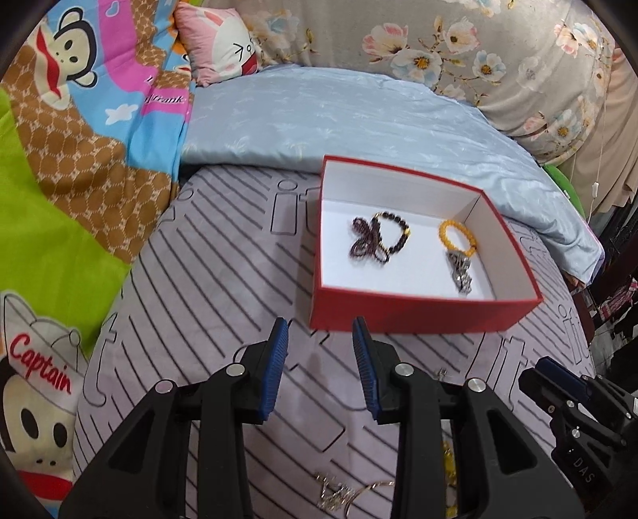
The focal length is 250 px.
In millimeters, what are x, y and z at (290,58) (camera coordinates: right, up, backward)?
(-123, 848, -773)

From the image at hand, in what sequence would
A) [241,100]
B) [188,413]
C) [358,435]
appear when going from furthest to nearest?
1. [241,100]
2. [358,435]
3. [188,413]

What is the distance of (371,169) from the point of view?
277 millimetres

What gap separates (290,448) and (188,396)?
0.382 ft

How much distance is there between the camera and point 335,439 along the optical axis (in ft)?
0.476

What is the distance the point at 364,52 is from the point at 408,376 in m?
1.123

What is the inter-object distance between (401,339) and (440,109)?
86.7cm

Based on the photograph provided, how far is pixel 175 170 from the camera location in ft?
1.009

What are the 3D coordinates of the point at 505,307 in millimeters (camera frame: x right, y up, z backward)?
(163, -42, -166)

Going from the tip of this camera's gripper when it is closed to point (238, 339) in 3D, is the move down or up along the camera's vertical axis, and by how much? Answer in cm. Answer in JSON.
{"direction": "down", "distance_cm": 3.1}

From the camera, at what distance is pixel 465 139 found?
1.749ft

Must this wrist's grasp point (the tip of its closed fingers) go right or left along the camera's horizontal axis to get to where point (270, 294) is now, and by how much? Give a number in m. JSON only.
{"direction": "left", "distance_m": 0.044}

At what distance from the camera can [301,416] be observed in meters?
0.154

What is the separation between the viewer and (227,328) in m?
0.190

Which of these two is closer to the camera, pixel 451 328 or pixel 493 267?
pixel 451 328

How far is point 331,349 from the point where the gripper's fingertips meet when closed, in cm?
7.3

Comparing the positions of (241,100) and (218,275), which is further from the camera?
(241,100)

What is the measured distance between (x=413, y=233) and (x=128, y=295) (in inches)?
13.13

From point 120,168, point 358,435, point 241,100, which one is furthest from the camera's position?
point 241,100

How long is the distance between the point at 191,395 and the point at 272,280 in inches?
6.38

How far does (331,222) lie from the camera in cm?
28.6

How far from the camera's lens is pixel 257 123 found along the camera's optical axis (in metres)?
0.372

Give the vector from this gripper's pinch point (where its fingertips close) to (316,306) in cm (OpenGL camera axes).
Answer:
(-0.2, 0.2, -3.9)

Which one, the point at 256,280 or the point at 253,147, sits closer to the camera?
the point at 256,280

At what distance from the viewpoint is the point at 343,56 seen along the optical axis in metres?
0.763

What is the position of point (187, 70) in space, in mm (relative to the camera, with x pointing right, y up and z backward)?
(-348, 497, -432)

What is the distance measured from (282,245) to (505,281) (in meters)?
0.264
